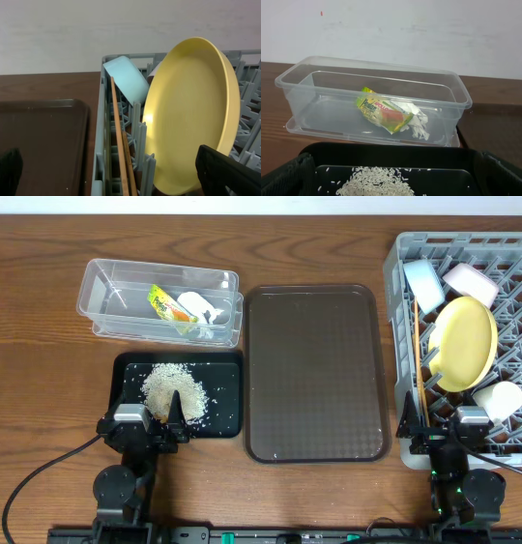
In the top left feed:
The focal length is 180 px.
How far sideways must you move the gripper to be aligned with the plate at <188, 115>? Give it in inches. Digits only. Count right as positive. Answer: +4.1
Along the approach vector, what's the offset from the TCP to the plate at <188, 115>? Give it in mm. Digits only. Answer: 120
